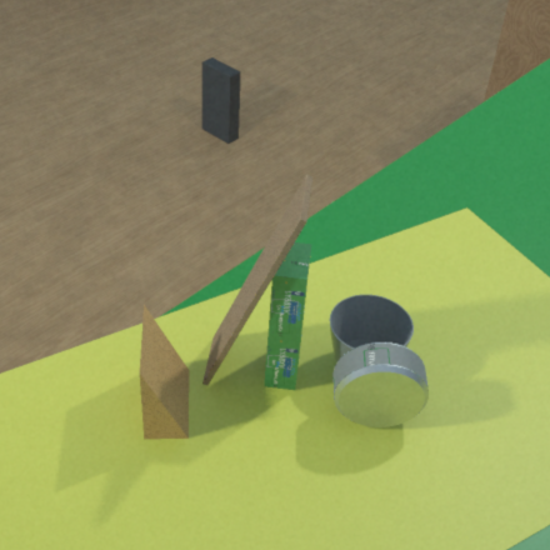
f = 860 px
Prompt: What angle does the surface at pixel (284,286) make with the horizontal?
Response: ~90 deg

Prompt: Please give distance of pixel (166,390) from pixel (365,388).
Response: ~17.7 cm

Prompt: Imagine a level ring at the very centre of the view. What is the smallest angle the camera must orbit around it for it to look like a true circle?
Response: ~48 deg

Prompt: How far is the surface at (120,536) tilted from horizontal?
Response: ~0 deg

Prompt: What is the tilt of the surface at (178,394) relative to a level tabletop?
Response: ~66 deg

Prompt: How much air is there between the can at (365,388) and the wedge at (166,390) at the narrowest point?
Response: ~13.6 cm

